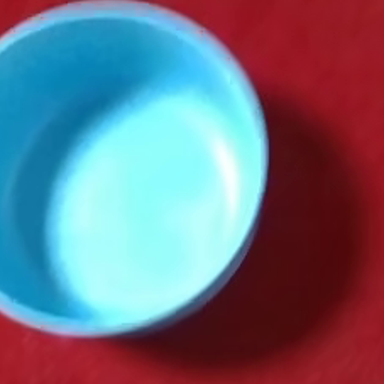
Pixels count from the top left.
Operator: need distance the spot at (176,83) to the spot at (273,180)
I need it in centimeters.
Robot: ~5.1 cm
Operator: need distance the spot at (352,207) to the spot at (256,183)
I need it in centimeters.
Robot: ~6.2 cm
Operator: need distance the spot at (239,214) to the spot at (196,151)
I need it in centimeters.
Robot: ~3.2 cm
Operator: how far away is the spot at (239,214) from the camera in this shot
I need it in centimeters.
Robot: ~37.6 cm
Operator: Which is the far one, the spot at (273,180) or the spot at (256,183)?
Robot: the spot at (273,180)
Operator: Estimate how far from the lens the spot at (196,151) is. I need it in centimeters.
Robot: ~39.3 cm
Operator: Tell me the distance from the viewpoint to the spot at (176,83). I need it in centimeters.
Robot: ~38.9 cm
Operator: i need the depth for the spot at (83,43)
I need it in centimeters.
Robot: ~37.2 cm
